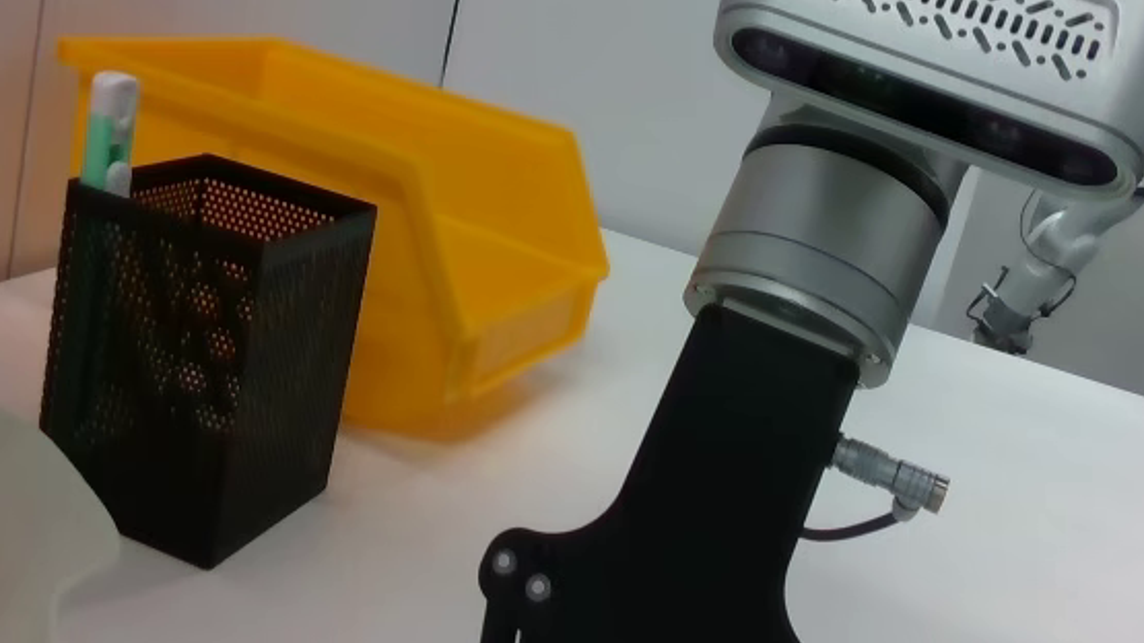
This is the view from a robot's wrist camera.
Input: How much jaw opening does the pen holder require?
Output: approx. 9.6 centimeters
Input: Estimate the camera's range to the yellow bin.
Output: approx. 60.4 centimeters
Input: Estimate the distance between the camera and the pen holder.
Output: approx. 37.8 centimeters
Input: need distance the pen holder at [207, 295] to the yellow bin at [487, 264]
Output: approx. 23.4 centimeters
